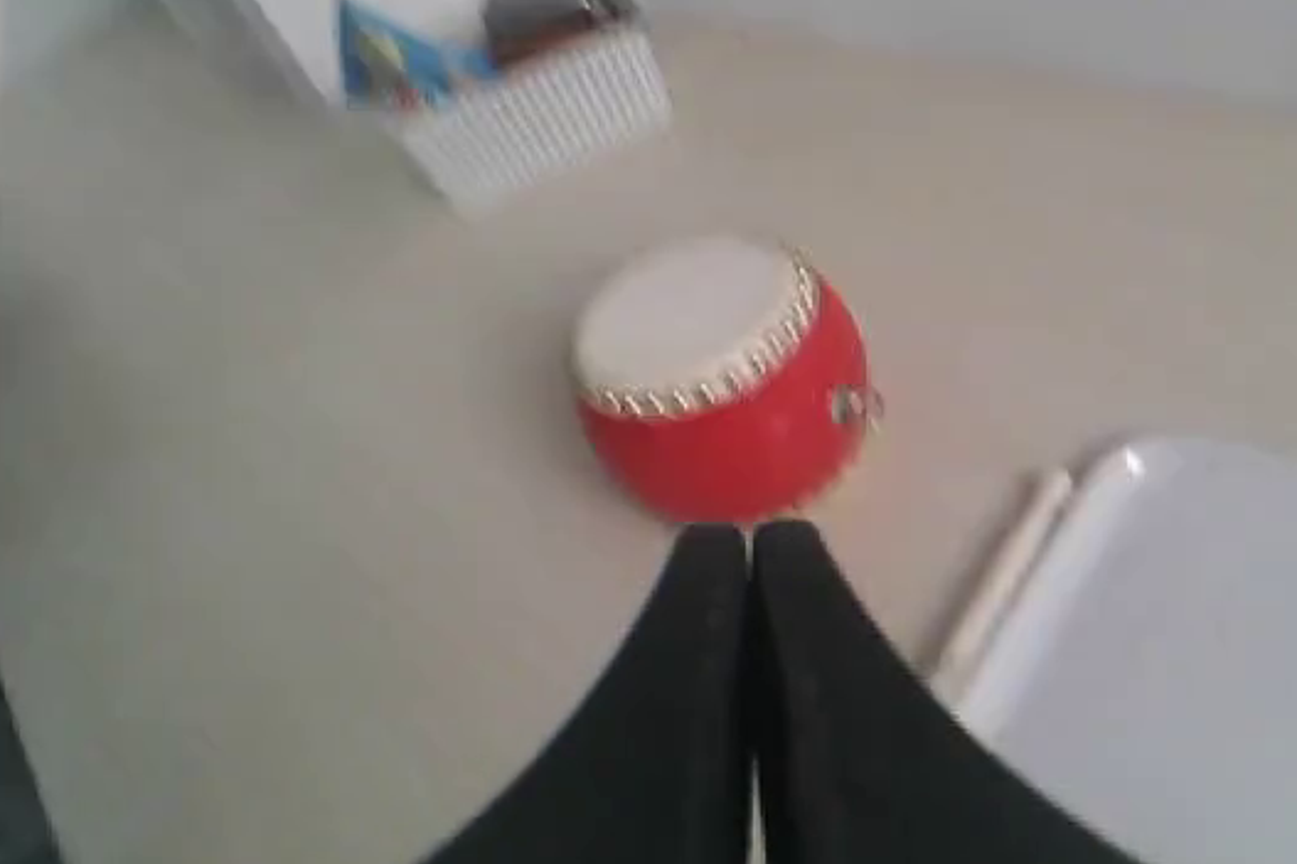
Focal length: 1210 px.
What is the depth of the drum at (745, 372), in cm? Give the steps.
Actual span ≈ 13.3 cm
Edges: (584, 426), (859, 334)
Span in the image = sqrt((859 - 584)^2 + (426 - 334)^2) = 290 px
Distance from the camera = focal length * actual span / span in the image = 1210 * 13.3 / 290 = 55.5 cm
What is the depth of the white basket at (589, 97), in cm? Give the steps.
Actual span ≈ 19.6 cm
Edges: (420, 171), (661, 71)
Span in the image = sqrt((661 - 420)^2 + (171 - 71)^2) = 261 px
Distance from the camera = focal length * actual span / span in the image = 1210 * 19.6 / 261 = 90.9 cm
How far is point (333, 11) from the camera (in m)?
1.227
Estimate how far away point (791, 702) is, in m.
0.085
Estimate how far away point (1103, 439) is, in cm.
53.7
